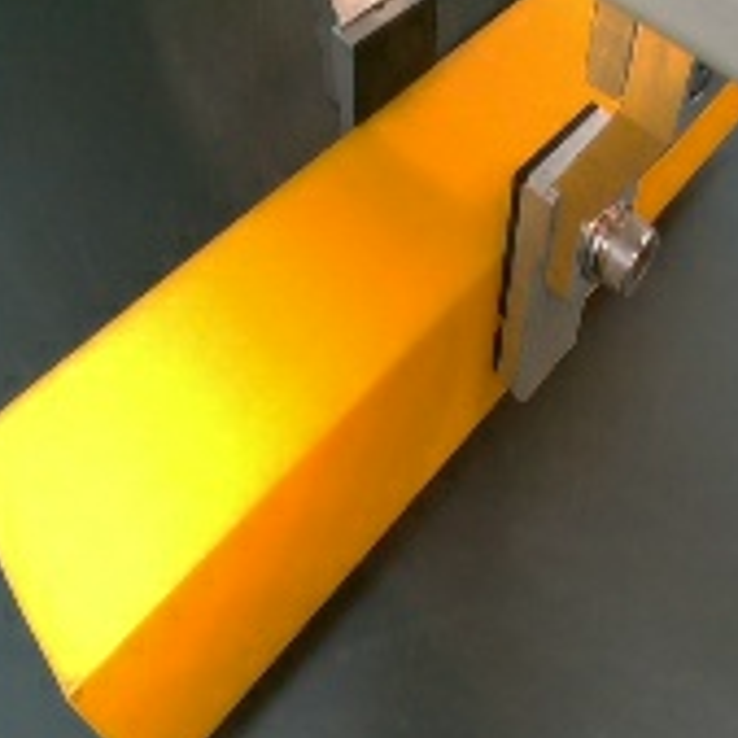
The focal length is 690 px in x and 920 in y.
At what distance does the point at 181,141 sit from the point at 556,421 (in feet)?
0.357

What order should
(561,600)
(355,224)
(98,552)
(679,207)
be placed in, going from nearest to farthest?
(98,552) → (355,224) → (561,600) → (679,207)

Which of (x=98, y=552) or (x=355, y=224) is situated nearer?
(x=98, y=552)

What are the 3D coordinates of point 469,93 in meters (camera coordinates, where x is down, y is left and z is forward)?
(-0.041, -0.020, 0.137)

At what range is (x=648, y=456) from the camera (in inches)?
6.17

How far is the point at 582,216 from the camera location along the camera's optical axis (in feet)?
0.342

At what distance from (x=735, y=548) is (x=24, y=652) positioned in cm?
15.1

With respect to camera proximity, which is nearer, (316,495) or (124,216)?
(316,495)

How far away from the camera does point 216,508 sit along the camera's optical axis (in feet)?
0.310

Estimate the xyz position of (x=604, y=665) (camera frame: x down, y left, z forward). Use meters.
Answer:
(0.045, -0.047, 0.133)

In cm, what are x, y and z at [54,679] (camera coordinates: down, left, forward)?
(4.7, 6.3, 13.7)

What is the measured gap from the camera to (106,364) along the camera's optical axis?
0.345 ft

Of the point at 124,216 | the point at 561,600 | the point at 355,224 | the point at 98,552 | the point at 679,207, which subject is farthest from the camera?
the point at 679,207

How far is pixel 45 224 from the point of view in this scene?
0.163m

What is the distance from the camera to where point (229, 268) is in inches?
4.49

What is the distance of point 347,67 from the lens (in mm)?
128

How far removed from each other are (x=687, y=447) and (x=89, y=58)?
6.25 inches

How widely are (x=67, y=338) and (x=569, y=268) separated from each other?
0.385 ft

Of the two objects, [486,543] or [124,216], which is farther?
[124,216]

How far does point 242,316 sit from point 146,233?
77mm

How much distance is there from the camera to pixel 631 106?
0.099 m

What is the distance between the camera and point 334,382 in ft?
0.342

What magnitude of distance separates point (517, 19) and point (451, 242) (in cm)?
5.5
